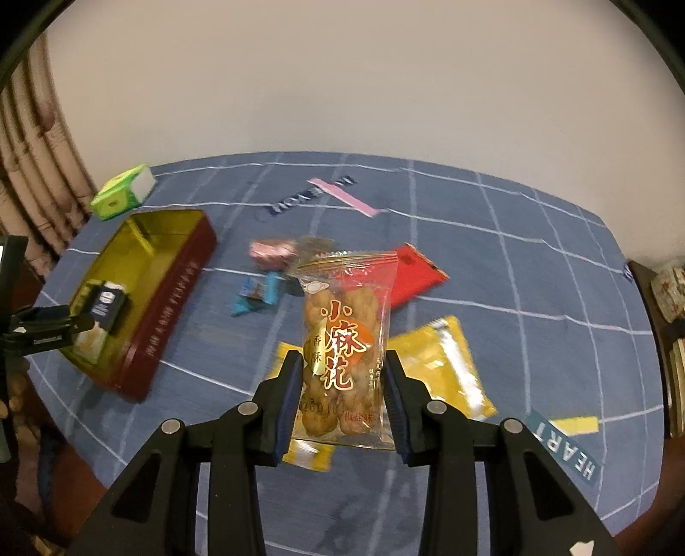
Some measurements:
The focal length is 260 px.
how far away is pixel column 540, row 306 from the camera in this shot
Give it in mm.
~240 millimeters
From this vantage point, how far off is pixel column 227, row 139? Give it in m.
~0.450 meters
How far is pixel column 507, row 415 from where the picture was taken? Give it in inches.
~7.0 inches
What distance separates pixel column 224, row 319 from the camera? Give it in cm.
~24.8 centimeters
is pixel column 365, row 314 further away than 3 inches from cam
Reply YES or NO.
YES
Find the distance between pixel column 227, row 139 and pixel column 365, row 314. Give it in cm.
~53.0 centimeters
